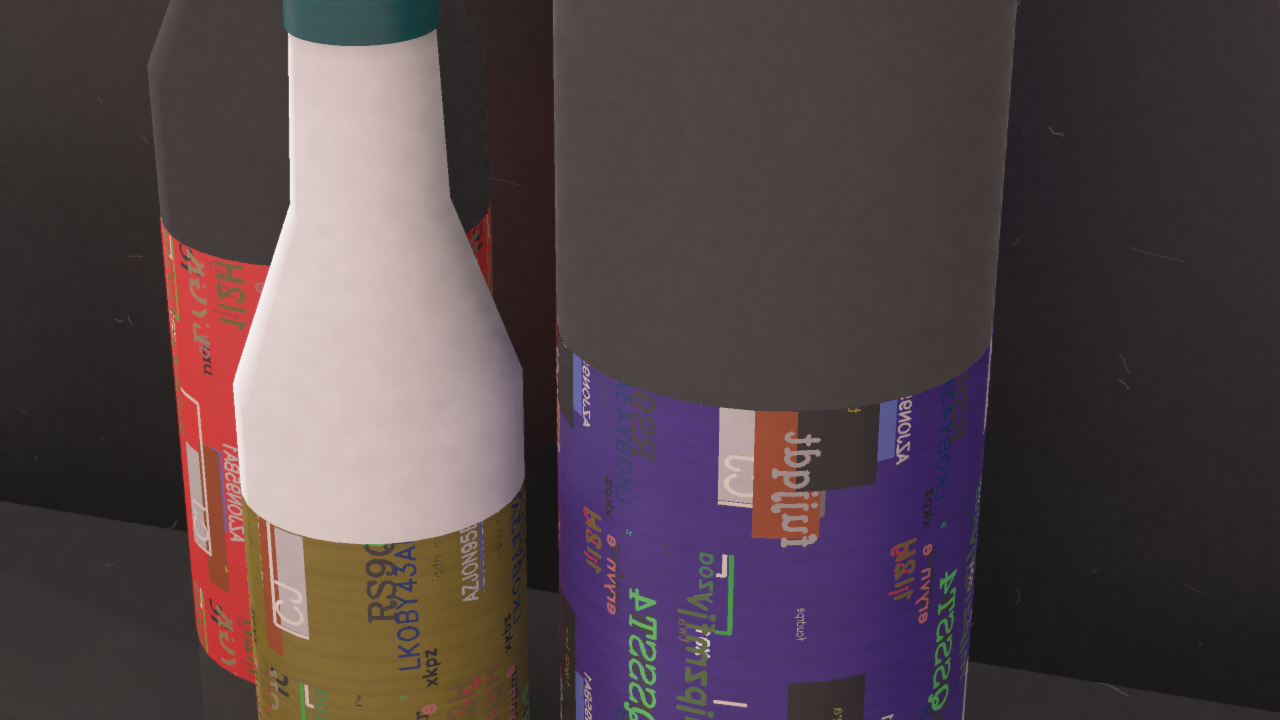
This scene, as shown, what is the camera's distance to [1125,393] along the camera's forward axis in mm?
592

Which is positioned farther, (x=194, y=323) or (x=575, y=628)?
(x=194, y=323)

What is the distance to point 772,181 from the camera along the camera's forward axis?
16.10 inches

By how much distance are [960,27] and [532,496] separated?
0.931ft

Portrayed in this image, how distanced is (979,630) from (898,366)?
0.725 feet

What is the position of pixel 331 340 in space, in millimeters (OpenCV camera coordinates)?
(-61, -4, 452)

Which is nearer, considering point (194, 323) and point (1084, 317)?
point (194, 323)

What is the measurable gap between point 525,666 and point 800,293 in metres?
0.130

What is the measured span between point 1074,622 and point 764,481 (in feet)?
0.712

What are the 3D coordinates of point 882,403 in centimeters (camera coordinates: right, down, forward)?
(4.5, 0.8, 43.1)

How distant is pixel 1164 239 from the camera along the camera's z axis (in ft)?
1.879

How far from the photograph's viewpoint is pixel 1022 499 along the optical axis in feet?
2.013

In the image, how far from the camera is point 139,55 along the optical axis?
2.101ft

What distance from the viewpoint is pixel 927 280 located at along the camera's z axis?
426 millimetres

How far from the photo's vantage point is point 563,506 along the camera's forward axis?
474 millimetres

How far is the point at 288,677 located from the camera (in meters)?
0.484

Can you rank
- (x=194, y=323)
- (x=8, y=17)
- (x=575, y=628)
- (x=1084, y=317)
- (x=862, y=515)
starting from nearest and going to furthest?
(x=862, y=515)
(x=575, y=628)
(x=194, y=323)
(x=1084, y=317)
(x=8, y=17)

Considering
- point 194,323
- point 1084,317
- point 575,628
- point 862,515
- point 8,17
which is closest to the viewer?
point 862,515

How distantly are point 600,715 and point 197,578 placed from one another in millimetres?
131

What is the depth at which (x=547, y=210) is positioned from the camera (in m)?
0.621

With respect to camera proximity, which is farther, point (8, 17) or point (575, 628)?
point (8, 17)

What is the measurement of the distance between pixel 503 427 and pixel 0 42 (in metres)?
0.260

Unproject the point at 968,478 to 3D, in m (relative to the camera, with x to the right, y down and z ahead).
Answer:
(0.065, 0.024, 0.459)
